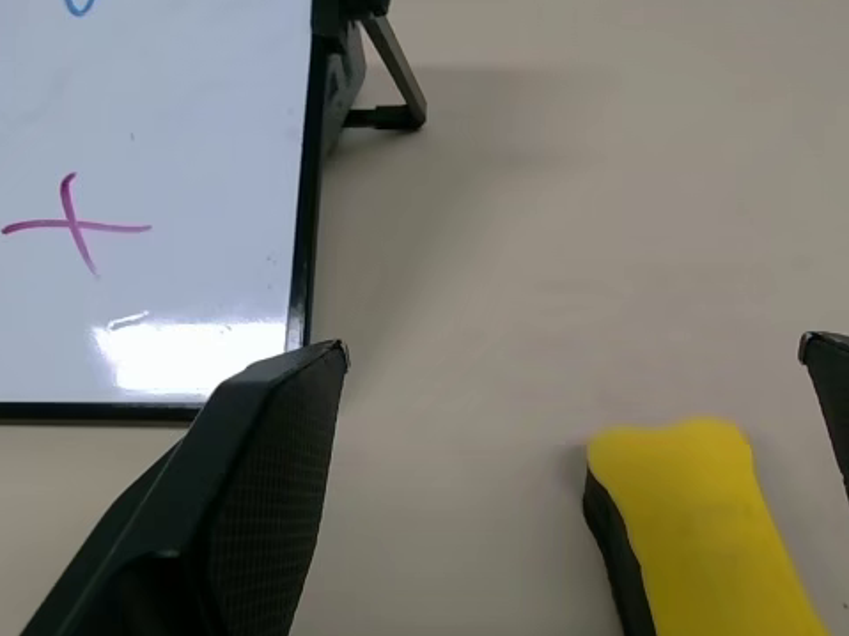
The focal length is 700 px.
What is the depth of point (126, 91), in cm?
21.2
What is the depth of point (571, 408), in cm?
20.3
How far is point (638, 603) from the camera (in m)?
0.146
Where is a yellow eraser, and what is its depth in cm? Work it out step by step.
Location: (711, 567)
Endpoints: (616, 602), (789, 557)
Size in pixels = sqrt((789 - 616)^2 + (602 - 557)^2) = 179 px
Actual size: about 3.9 cm
Depth = focal length * actual size / size in pixels = 700 * 3.9 / 179 = 15.3 cm
